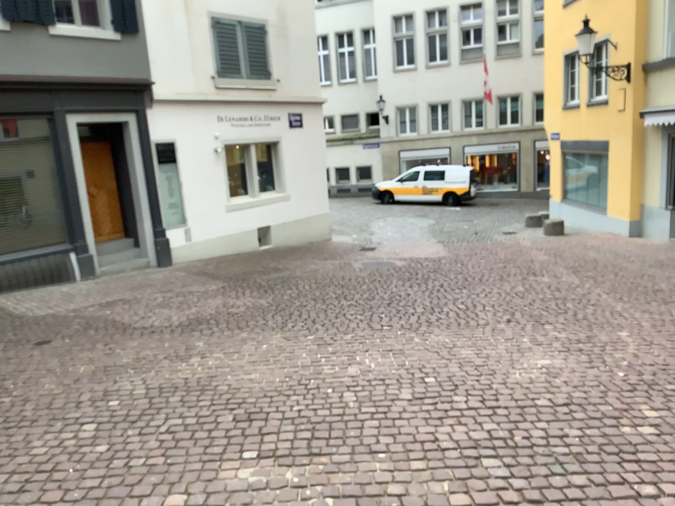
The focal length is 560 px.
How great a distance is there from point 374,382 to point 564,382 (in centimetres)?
139

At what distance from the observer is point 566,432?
3.28m

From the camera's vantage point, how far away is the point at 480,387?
4.04 m

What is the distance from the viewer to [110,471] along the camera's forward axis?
2.98m

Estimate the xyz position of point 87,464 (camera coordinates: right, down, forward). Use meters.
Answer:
(-1.35, 1.16, 3.07)

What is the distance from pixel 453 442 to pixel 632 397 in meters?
1.45

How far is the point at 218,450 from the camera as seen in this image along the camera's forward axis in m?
3.18

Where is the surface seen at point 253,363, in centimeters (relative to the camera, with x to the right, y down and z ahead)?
(-69, 96, 486)

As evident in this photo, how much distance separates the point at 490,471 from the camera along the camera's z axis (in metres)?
2.86

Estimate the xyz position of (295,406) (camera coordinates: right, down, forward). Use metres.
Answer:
(-0.25, 1.04, 3.81)

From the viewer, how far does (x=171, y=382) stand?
14.5 feet

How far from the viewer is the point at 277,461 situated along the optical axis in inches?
119

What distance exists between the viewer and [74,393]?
4285 mm

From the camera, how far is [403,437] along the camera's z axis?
3266 millimetres
